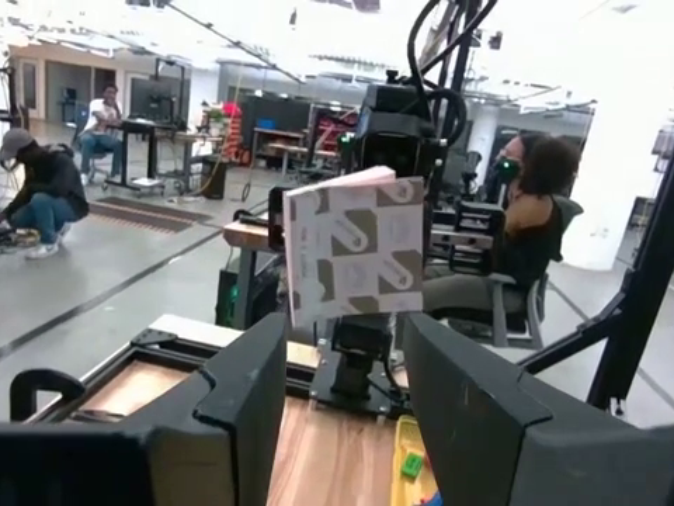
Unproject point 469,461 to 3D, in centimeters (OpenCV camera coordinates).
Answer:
(2.1, 3.3, 7.3)

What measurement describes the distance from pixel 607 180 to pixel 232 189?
4.206 metres

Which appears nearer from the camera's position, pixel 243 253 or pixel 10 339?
pixel 243 253

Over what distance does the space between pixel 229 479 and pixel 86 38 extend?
641.9 centimetres

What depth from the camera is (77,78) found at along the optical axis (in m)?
5.333

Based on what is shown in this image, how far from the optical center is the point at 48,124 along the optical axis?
5.362m

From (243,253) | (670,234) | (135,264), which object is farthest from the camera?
(135,264)

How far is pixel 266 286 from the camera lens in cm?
233.9

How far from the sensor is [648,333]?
63.7cm

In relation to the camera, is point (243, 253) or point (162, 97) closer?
point (243, 253)

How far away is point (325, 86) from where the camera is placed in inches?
207.26

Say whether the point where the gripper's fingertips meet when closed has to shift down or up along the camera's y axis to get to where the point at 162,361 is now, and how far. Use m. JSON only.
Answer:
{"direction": "down", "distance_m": 0.164}

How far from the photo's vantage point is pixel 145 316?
109.79 inches

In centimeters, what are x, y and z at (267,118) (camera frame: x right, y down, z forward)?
(-84.0, -160.8, 542.4)

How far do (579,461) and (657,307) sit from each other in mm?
709

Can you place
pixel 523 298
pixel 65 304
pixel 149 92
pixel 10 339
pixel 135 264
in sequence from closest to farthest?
pixel 523 298, pixel 10 339, pixel 65 304, pixel 135 264, pixel 149 92

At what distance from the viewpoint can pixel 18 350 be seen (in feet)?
7.208

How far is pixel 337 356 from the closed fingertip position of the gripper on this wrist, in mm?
731

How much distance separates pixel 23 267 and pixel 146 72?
3106 millimetres

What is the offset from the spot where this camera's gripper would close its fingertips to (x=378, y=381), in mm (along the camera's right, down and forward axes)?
(62, 188, 630)

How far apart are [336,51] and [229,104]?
4.529 feet

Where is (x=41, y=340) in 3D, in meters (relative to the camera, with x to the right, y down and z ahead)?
(-1.586, 0.470, 2.331)

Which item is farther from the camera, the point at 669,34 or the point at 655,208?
the point at 669,34

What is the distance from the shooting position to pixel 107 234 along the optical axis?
4.225 m

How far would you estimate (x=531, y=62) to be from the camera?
4828 mm

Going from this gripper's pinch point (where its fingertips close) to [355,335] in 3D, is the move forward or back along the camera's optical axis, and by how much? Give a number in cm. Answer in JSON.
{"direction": "forward", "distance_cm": 59.3}

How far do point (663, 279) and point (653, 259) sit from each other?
0.029 meters
